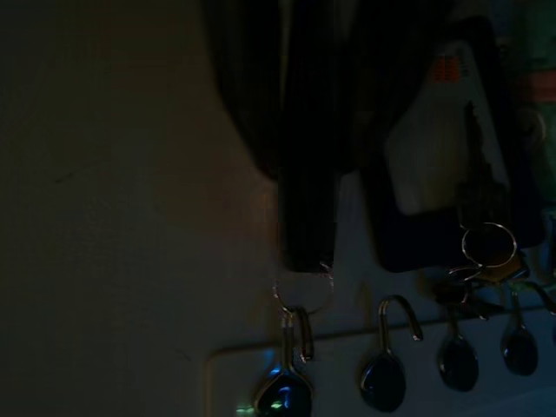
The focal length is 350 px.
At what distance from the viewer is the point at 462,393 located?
0.148 m

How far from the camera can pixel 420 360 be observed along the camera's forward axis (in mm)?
142

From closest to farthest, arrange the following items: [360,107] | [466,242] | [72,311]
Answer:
1. [360,107]
2. [72,311]
3. [466,242]

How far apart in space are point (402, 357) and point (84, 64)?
6.17 inches

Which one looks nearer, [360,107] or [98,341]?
[360,107]

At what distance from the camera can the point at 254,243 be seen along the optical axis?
4.72 inches

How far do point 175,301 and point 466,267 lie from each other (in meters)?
0.111

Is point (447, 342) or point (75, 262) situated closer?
point (75, 262)

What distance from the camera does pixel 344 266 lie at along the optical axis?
134 millimetres

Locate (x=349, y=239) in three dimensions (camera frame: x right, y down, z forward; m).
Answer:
(0.028, 0.010, 0.137)

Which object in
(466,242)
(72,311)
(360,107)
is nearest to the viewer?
(360,107)

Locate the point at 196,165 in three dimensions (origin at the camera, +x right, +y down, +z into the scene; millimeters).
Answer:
(-28, -16, 115)

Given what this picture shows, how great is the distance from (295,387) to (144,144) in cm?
9.7

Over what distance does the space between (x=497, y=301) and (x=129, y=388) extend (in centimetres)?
15.9

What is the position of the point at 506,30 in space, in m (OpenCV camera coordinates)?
(0.114, -0.092, 0.172)

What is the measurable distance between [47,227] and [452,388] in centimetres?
16.5

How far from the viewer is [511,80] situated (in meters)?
0.163

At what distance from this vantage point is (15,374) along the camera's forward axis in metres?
0.091

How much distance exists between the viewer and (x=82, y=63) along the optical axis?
0.107 meters

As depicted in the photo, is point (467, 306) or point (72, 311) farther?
point (467, 306)

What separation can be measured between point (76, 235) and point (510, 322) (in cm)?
18.7

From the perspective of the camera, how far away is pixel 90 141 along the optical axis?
0.105 metres

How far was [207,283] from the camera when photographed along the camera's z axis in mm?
113
